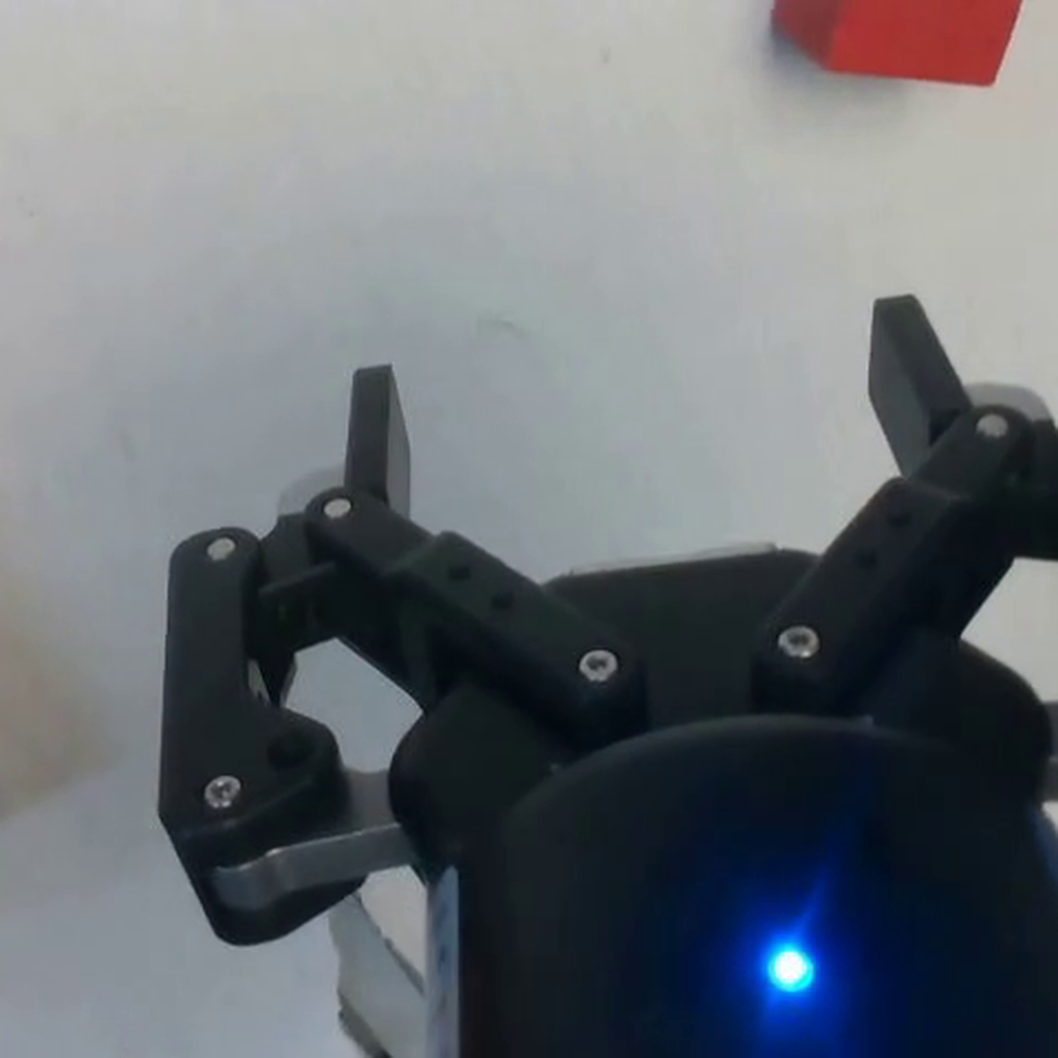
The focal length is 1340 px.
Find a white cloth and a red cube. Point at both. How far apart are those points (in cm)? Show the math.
White cloth: at (162, 221), depth ≈ 40.8 cm
Red cube: at (902, 36), depth ≈ 35.5 cm
Difference in the image plane ≈ 21.0 cm
Depth difference = 40.8 − 35.5 = 5.3 cm
Straight-line distance = √(difference in the image plane² + depth difference²) = √(21.0² + 5.3²) = 21.7 cm
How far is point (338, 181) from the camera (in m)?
0.408
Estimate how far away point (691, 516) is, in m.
0.498
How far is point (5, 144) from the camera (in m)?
0.389
